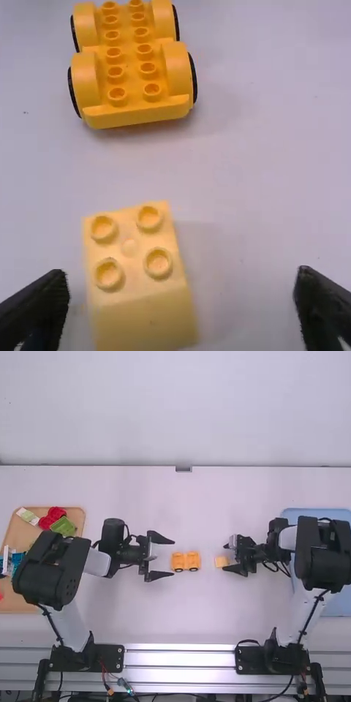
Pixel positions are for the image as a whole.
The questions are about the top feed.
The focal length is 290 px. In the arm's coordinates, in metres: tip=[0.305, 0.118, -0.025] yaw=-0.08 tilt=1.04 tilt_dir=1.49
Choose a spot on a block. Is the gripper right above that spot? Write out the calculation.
Block: pixel (135, 274)
Spot straight below the gripper: (180, 284)
Gap right in the picture ≈ -0.014 m
Gap up in the picture ≈ 0.002 m
Picture right, in the arm's axes = (cos(yaw), sin(yaw)) = (cos(-0.08), sin(-0.08)) = (0.997, -0.080)
Picture up, in the arm's axes = (-sin(yaw), cos(yaw)) = (0.080, 0.997)
Move = gap right × picture right + gap up × picture up = -0.014 × (0.997, -0.080) + 0.002 × (0.080, 0.997) = (-0.014, 0.003) m
New position = tip + move = (0.305, 0.118) + (-0.014, 0.003) = (0.291, 0.121) m
Distance to move = √((-0.014)² + 0.003²) = 0.014 m
Lined up (within 0.02 m)? 0.014 < 0.02, so yes
